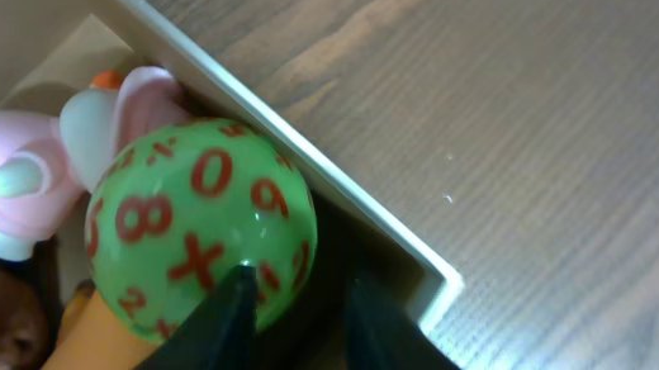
Prompt: To tow the pink toy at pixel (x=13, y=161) farther from the green ball, which way should the robot drag it, left or right?
Response: Left

Prompt: To turn away from the pink toy, should the wrist camera pan right or left?
Response: Right

Prompt: Does the green ball fall inside the right half of the frame?
Response: No

